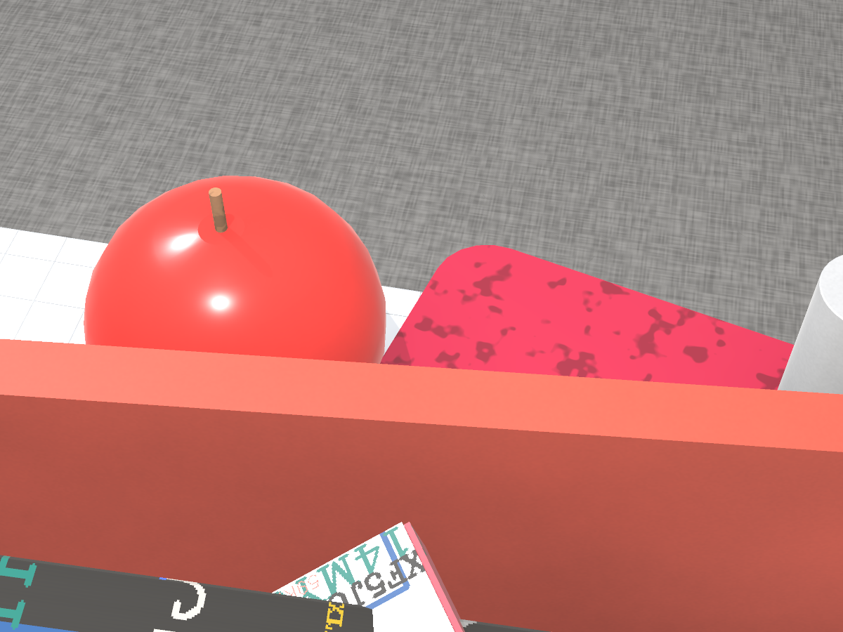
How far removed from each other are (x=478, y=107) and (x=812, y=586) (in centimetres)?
148.6

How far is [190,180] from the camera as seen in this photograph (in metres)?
1.59

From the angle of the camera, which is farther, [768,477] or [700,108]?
[700,108]

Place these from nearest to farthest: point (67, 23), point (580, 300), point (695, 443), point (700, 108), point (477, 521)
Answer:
1. point (695, 443)
2. point (477, 521)
3. point (580, 300)
4. point (700, 108)
5. point (67, 23)

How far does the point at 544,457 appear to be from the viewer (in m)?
0.21

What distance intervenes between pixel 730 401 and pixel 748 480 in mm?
14

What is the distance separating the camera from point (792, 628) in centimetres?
24.9

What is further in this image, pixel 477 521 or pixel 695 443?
pixel 477 521

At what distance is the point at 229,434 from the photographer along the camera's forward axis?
21.1 centimetres

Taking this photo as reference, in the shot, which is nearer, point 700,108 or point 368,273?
point 368,273

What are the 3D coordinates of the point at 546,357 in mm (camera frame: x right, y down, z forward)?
(31, 10, 307)

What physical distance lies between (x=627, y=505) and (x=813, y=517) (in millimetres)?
32

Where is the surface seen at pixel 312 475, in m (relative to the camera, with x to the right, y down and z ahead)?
(-0.019, 0.028, 0.219)

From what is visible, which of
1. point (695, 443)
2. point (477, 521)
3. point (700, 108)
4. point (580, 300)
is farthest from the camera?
point (700, 108)

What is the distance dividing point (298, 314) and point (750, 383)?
11.8 centimetres

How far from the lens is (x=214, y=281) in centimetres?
24.5

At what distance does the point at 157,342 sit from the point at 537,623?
0.312 ft

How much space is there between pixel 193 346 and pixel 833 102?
62.85 inches

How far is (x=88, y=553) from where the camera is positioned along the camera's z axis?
248 mm

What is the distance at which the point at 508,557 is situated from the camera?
0.24 meters

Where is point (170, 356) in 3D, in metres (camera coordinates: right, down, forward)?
(-0.043, 0.007, 0.213)

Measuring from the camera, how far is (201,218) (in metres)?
0.25

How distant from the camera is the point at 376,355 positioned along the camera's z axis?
268 mm
